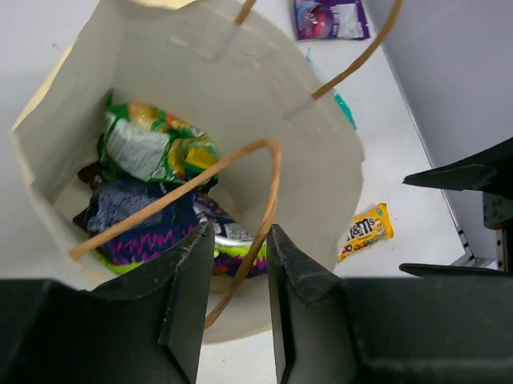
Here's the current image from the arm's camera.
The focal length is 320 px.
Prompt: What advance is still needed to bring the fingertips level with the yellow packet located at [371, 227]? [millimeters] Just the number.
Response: 209

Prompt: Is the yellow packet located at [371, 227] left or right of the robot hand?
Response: right

